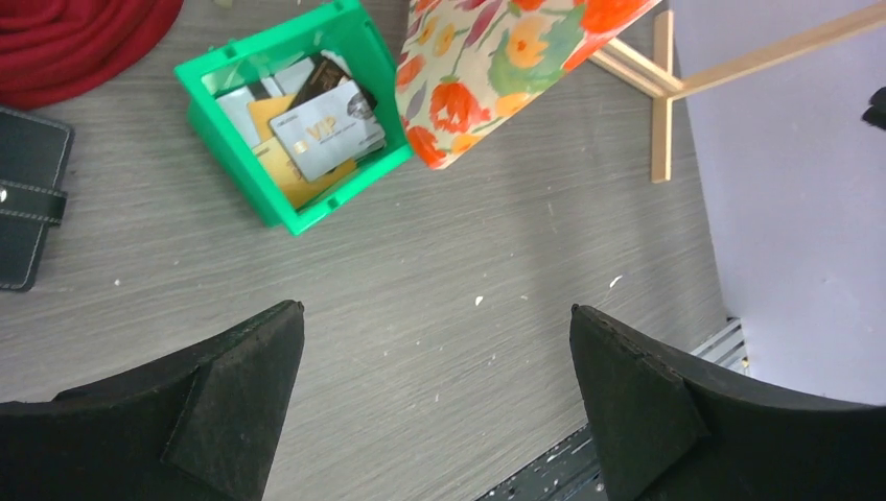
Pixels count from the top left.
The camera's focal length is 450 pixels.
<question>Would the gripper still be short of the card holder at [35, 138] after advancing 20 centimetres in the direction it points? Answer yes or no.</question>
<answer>No</answer>
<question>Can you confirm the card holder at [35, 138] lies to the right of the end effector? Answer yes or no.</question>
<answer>No</answer>
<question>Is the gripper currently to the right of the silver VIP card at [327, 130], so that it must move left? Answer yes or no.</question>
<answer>Yes</answer>
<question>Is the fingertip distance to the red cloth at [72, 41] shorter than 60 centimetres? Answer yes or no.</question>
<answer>Yes</answer>
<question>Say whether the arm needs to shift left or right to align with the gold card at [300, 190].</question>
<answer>Should be left.</answer>
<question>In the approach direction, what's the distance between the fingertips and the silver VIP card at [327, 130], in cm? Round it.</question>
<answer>I'd say 23 centimetres.</answer>
